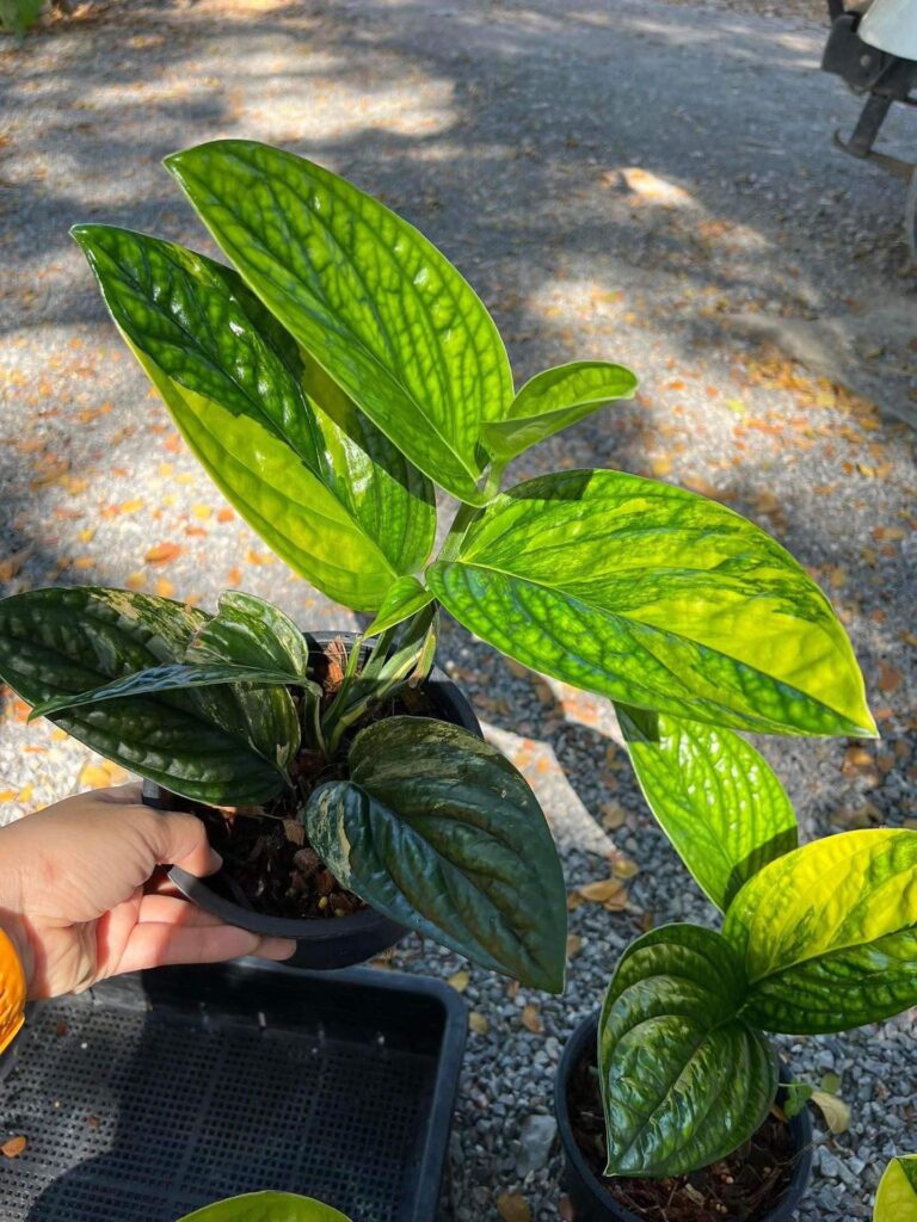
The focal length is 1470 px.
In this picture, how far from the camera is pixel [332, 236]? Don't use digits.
fifty-seven centimetres

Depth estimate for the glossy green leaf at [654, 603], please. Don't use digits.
fifty-two centimetres

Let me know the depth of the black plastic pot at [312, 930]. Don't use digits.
sixty-six centimetres

